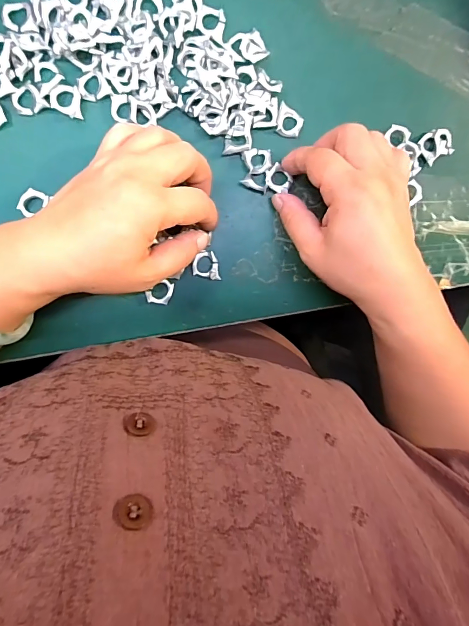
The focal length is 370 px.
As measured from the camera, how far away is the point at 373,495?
0.172 meters

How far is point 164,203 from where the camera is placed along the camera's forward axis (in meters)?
0.205

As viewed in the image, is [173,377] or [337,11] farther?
[337,11]

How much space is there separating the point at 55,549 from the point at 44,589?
0.037ft

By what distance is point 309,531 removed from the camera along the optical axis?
0.514ft

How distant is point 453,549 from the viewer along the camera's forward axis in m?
0.164

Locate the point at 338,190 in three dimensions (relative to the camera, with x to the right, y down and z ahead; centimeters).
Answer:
(6.2, -7.4, 21.9)

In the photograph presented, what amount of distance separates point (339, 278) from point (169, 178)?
0.123 meters

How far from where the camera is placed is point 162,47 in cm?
24.2

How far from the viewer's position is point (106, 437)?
16.6cm

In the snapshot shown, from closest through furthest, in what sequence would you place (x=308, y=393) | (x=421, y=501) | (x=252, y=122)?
(x=421, y=501) → (x=308, y=393) → (x=252, y=122)

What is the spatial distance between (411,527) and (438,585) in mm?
20

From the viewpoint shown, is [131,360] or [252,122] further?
[252,122]

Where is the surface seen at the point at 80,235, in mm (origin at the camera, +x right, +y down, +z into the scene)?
(-85, -43, 198)

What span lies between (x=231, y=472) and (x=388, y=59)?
305 mm

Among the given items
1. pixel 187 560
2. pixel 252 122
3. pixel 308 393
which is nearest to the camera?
pixel 187 560

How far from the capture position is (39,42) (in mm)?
232

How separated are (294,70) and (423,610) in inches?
12.21

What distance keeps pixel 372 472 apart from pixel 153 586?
106 millimetres

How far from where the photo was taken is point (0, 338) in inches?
8.38

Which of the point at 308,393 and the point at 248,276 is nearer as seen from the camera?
the point at 308,393

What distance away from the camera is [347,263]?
22.9cm

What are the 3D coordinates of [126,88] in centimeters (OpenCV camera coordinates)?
(-7.5, -15.6, 24.4)
